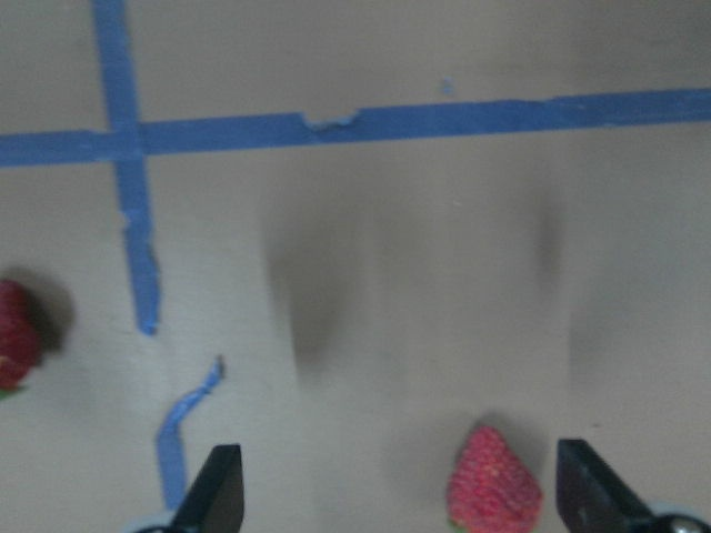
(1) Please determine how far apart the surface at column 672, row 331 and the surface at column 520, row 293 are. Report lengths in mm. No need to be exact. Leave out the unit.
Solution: 55
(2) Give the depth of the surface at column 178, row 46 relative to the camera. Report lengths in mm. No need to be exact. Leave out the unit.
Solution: 149
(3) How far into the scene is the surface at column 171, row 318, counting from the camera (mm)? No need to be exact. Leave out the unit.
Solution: 170
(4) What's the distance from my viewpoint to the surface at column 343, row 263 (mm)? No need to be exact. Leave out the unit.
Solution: 166
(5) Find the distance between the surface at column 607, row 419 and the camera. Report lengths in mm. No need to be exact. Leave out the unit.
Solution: 182
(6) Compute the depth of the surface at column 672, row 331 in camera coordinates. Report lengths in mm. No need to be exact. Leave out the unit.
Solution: 174
